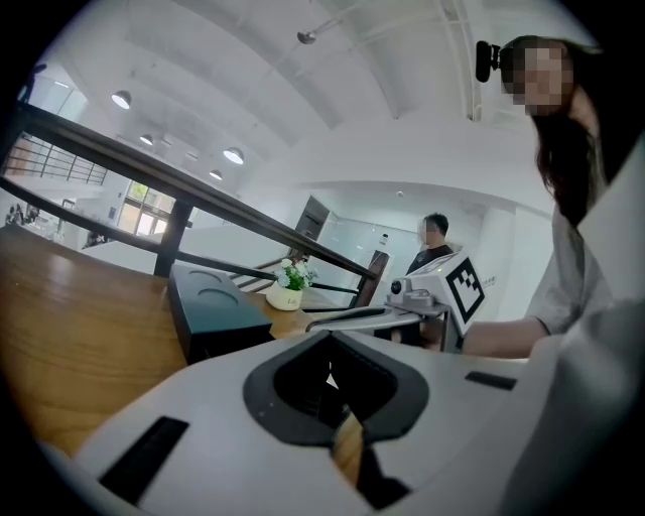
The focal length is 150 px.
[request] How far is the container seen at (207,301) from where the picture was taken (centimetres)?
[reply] 22.5
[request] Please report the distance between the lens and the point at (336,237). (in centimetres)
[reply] 428.5
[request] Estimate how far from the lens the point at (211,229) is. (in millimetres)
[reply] 1588
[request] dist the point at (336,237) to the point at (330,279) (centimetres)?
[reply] 125.7
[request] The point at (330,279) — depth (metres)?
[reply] 3.774
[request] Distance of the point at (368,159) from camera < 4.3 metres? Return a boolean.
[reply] true
